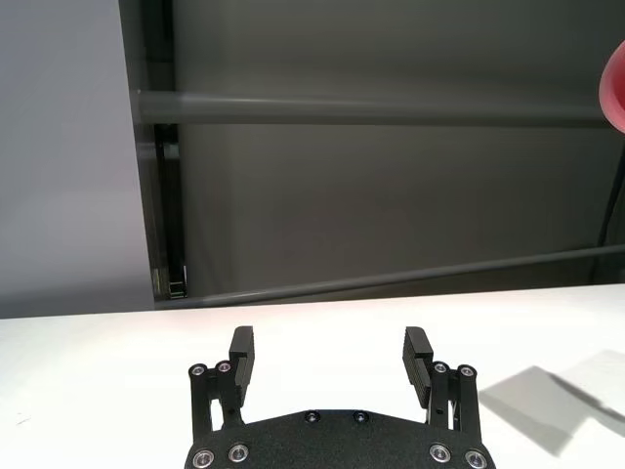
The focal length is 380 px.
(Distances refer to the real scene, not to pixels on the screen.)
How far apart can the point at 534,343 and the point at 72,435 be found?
0.442 metres

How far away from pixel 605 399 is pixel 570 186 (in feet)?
3.398

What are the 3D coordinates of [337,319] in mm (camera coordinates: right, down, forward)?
(33, 100, 449)

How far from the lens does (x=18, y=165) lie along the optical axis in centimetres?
41.4

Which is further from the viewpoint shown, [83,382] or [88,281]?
[88,281]

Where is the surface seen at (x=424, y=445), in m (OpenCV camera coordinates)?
(0.030, 0.056, 0.100)

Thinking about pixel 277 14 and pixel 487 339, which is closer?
pixel 487 339

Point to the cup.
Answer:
(617, 79)

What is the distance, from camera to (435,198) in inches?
40.37

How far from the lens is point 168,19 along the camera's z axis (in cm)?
77.1

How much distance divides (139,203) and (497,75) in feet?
3.068

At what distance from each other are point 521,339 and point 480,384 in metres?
0.107

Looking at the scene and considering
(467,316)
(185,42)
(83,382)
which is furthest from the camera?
(185,42)

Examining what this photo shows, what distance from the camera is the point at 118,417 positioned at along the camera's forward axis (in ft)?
0.977

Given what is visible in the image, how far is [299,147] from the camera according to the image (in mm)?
863

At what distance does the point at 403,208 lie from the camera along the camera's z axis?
3.295 feet

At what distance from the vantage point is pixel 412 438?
0.335 feet

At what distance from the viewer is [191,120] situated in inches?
23.06
